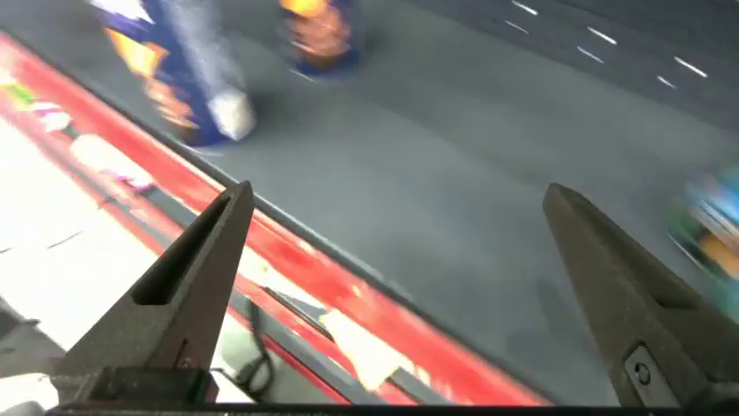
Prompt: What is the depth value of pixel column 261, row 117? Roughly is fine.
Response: 318 millimetres

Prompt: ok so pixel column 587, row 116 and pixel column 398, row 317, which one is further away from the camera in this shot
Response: Pixel column 587, row 116

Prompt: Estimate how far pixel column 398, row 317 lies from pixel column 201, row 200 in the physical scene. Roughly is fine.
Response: 174 millimetres

